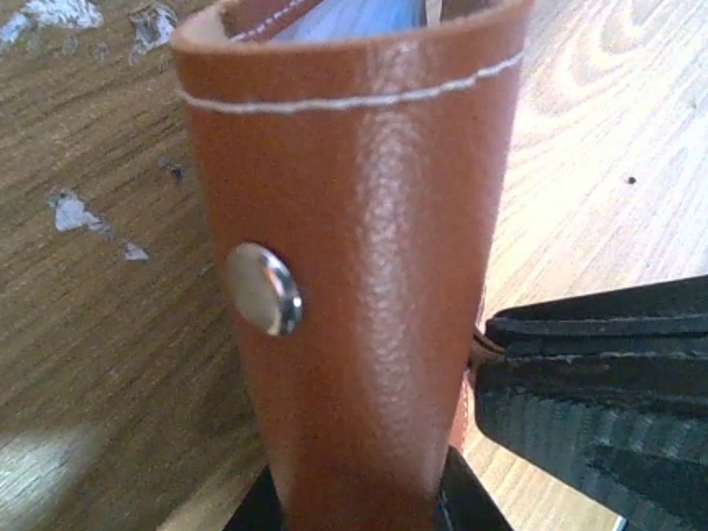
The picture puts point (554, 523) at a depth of 21.7 cm.
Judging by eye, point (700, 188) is 28.4 cm from the camera.
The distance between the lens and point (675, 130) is 24.4 cm.
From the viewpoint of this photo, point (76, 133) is 7.6 cm away.
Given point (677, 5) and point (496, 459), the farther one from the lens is point (677, 5).
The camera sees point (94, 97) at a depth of 7.7 cm.
